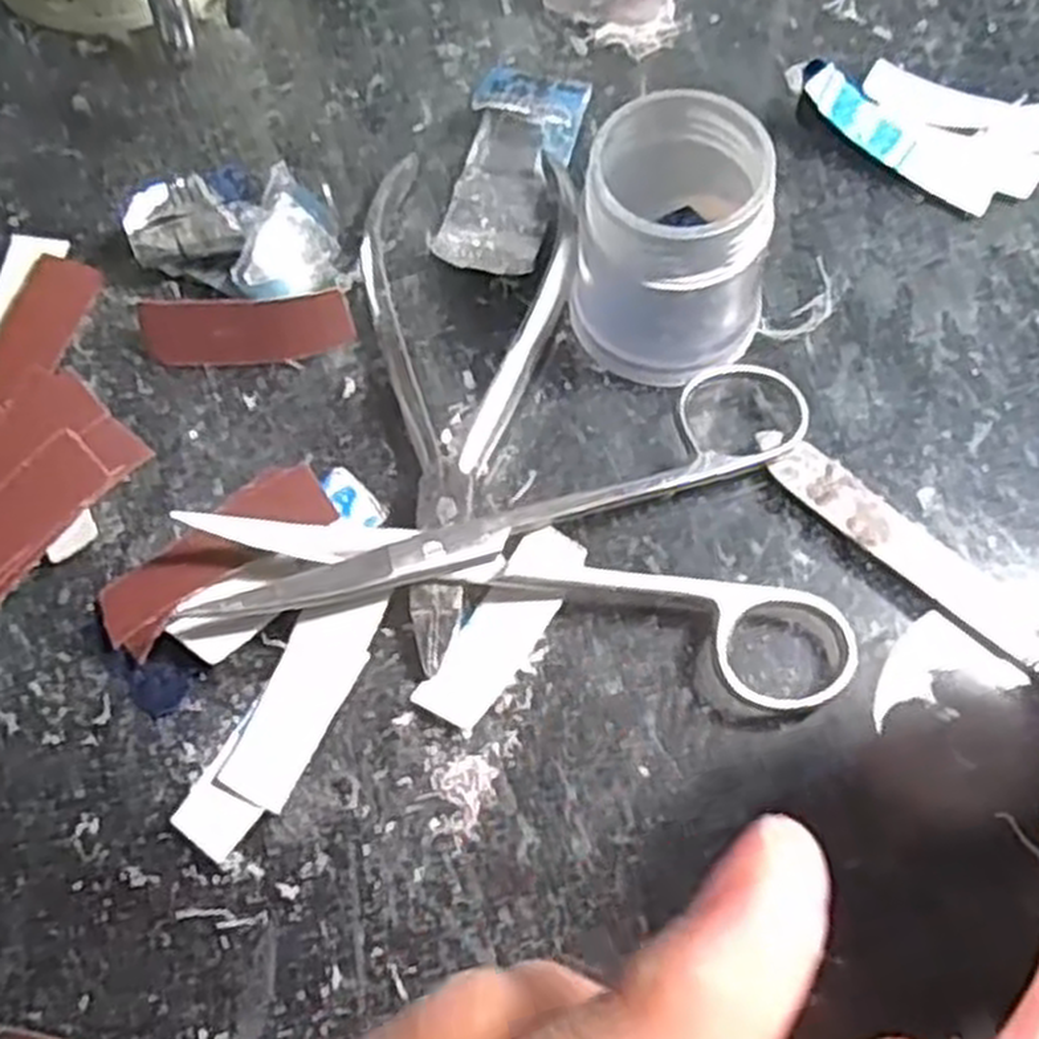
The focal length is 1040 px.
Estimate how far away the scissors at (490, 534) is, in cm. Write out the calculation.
Edges: (170, 620), (848, 620)
True size across the view: about 14.3 cm
Apparent size = 848 - 170 = 678 px
Depth = focal length * true size / apparent size = 1040 * 14.3 / 678 = 21.9 cm
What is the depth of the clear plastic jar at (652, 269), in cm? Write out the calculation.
Edges: (696, 88), (652, 386)
True size across the view: about 6.6 cm
Apparent size = sqrt((696 - 652)^2 + (386 - 88)^2) = 301 px
Depth = focal length * true size / apparent size = 1040 * 6.6 / 301 = 22.8 cm
